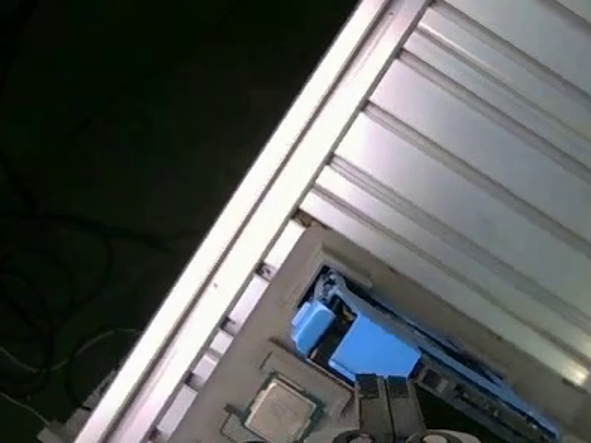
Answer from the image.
<question>When you look at this photo, can you tell me which of the two, the flat dark blue-framed disk at (349, 344) or the spot at (275, 284), is positioned farther away from the camera that took it?</question>
<answer>the spot at (275, 284)</answer>
<question>I need the actual distance from the spot at (149, 33) to the flat dark blue-framed disk at (349, 344), not the on-screen one. A rough figure will do.</question>
<answer>1115 mm</answer>
<question>Between the spot at (104, 314) and the spot at (248, 367), which is at greater depth?</question>
<answer>the spot at (104, 314)</answer>
<question>Tell me if the spot at (545, 66) is farther away than the spot at (149, 33). Return a boolean.</question>
<answer>false</answer>
<question>Give the depth of the spot at (429, 176) relative to the camera. A rough figure will do.</question>
<answer>363 mm</answer>
<question>Determine whether the spot at (241, 233) is located at a distance greater than 780 mm from the camera. Return a boolean.</question>
<answer>false</answer>
<question>how far away is the spot at (545, 66) from the spot at (248, 367)
A rough figure will do.</question>
<answer>260 mm</answer>
